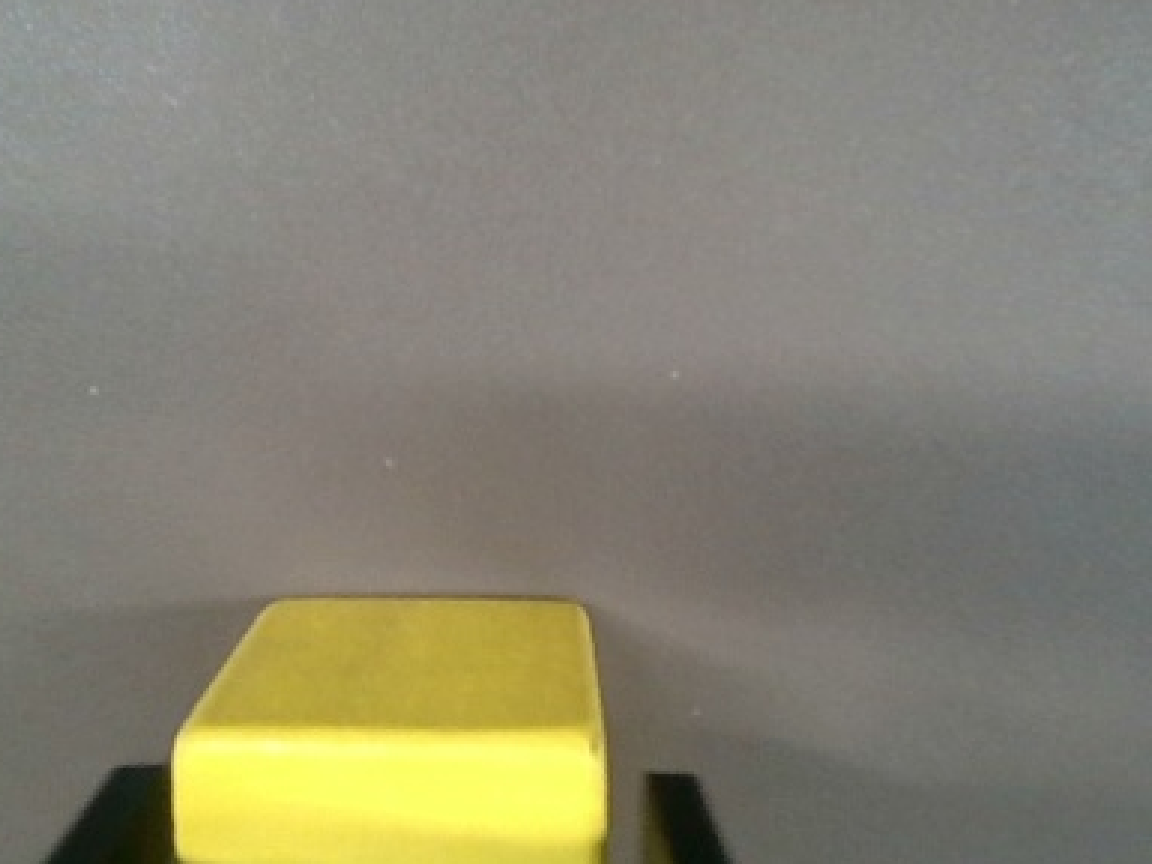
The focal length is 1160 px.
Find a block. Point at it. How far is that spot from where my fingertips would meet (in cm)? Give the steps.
Where the fingertips would meet: pixel (413, 829), depth ~ 16.4 cm
Block: pixel (393, 763), depth ~ 13.1 cm
Forward = object depth - fingertip depth = 13.1 - 16.4 = -3.3 cm
Right of the fingertips ~ 0.0 cm
Down from the fingertips ~ -1.9 cm
Total distance = sqrt(forward**2 + right**2 + down**2) = sqrt((-3.3)**2 + 0.0**2 + (-1.9)**2) = 3.8 cm
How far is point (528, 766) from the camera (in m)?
0.131
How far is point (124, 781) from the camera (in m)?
0.148
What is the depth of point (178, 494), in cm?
18.2
